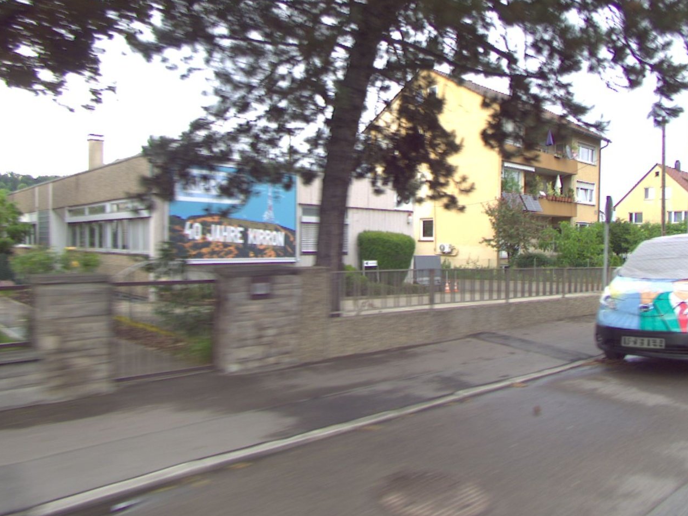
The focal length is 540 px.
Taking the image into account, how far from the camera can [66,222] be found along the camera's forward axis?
934 inches

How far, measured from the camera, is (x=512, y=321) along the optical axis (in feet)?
33.0

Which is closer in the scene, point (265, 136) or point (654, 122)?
point (654, 122)

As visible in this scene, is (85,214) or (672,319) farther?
(85,214)

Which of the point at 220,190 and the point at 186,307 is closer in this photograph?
the point at 186,307

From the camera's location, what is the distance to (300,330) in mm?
6780

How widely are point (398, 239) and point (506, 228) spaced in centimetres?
838

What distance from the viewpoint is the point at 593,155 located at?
39.1m

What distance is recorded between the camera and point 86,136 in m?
30.2

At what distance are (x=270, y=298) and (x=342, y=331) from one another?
1.27 metres

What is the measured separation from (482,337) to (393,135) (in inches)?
186

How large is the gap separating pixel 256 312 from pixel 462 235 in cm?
2658

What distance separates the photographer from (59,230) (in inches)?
1026

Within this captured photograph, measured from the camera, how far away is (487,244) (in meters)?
30.4

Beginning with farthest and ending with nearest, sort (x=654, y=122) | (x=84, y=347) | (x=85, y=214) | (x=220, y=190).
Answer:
(x=85, y=214) > (x=220, y=190) > (x=654, y=122) > (x=84, y=347)

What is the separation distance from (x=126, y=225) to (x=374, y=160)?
33.0ft

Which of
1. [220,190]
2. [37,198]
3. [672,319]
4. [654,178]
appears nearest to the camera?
[672,319]

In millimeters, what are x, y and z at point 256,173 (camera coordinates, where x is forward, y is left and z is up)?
(10680, 1751, 1608)

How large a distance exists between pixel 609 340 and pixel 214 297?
204 inches

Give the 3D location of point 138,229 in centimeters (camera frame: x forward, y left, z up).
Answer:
(1785, 685, 91)

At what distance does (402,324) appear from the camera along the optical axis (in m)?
8.01

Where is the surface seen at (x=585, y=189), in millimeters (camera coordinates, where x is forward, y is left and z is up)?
(38962, -17172, 4731)

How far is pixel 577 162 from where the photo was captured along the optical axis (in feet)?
118
